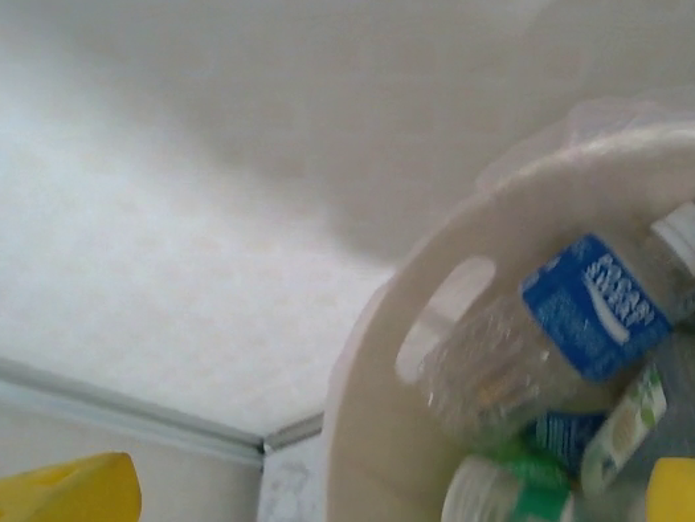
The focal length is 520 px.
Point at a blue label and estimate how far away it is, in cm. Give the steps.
Location: (592, 308)
Edge pixels: (554, 258), (634, 360)
Span in pixels = √((634 − 554)² + (360 − 258)²) = 130 px
True span ≈ 6.0 cm
Distance from the camera = focal length × true span / span in pixels = 520 × 6.0 / 130 = 24.0 cm
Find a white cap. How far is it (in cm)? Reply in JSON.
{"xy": [689, 231], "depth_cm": 23.9}
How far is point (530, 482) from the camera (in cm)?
23.1
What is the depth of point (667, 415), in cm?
21.5
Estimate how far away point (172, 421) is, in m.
0.821
